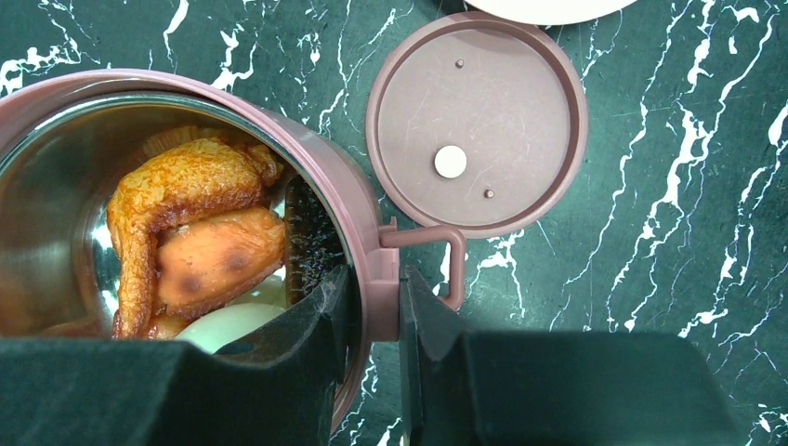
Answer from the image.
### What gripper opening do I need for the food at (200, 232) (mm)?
About 35 mm

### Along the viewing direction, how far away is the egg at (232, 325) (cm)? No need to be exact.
About 16 cm

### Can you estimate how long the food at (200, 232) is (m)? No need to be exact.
About 0.06 m

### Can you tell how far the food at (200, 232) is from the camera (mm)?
About 161 mm

